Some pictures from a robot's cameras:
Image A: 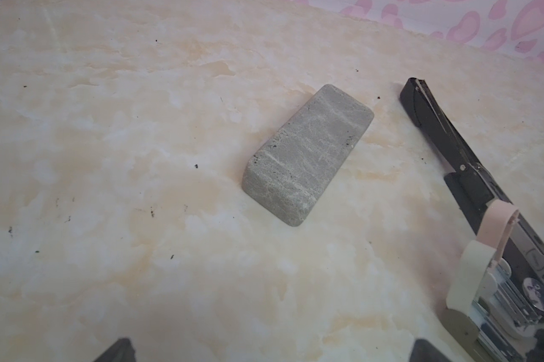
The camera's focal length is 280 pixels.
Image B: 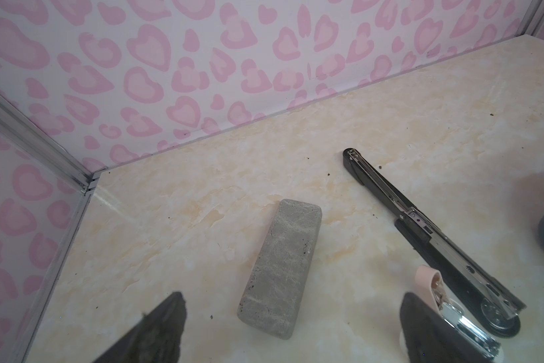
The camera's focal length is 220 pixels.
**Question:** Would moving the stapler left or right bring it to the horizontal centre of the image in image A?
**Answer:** left

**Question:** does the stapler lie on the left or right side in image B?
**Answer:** right

